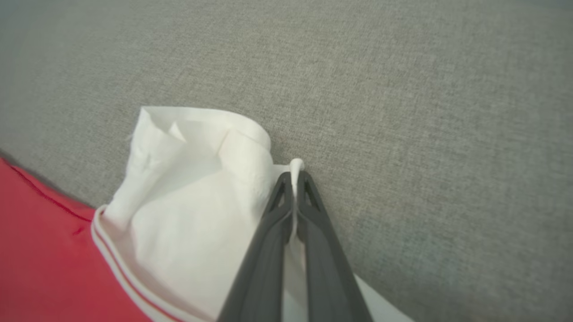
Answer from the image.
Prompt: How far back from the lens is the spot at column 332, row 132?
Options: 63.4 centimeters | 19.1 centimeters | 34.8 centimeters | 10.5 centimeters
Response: 10.5 centimeters

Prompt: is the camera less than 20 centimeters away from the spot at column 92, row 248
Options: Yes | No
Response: Yes

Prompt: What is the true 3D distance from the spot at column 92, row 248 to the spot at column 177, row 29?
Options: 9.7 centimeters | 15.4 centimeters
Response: 15.4 centimeters

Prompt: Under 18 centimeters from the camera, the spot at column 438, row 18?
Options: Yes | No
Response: Yes

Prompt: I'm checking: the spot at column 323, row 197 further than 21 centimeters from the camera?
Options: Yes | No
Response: No

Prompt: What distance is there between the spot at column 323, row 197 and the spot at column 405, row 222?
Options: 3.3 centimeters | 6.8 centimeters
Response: 3.3 centimeters

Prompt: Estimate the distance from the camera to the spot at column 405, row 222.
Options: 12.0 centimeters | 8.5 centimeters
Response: 8.5 centimeters

